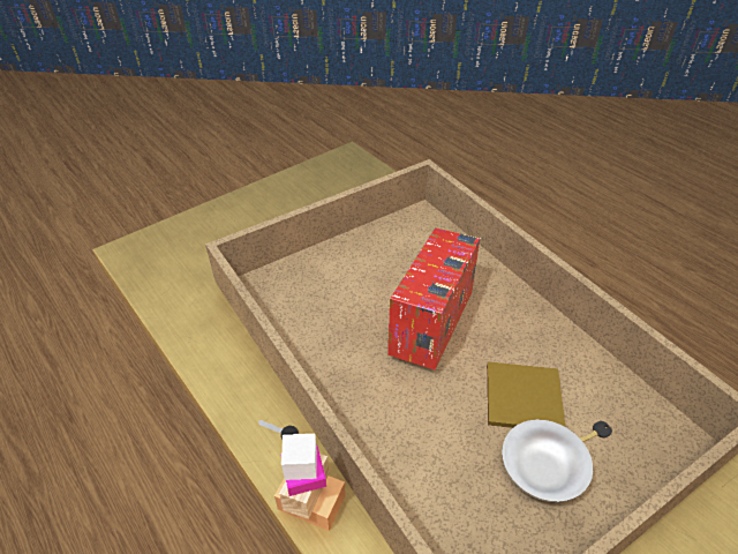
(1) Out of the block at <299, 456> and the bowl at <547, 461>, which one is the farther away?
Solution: The bowl
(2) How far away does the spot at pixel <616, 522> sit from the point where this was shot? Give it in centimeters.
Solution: 61.5 centimetres
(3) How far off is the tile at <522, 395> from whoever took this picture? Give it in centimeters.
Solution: 72.0 centimetres
